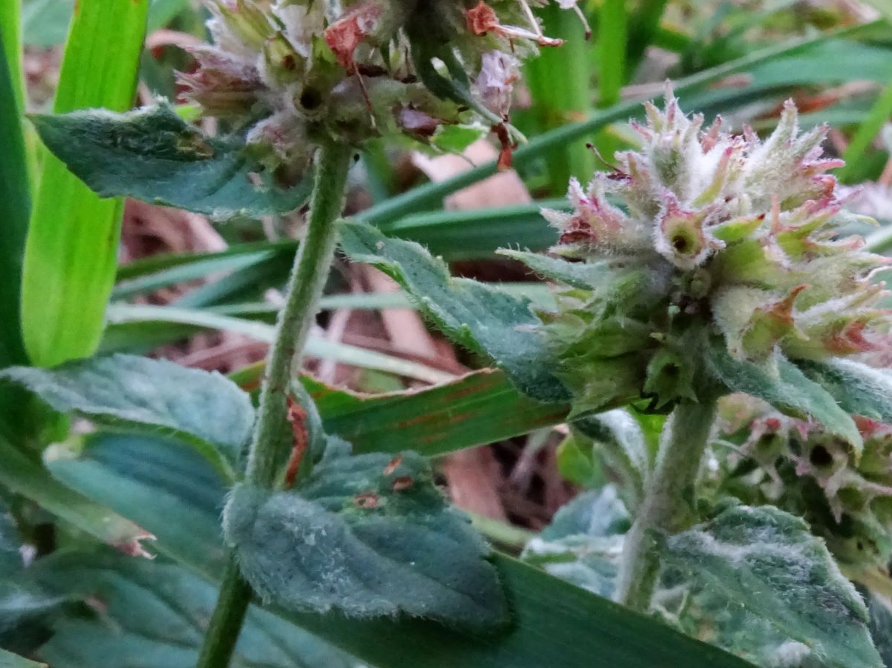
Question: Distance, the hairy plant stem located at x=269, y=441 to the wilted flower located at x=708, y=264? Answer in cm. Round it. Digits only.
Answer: 5

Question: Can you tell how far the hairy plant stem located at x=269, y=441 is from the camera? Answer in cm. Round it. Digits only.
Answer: 13

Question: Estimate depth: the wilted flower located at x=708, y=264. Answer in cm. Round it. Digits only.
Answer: 12

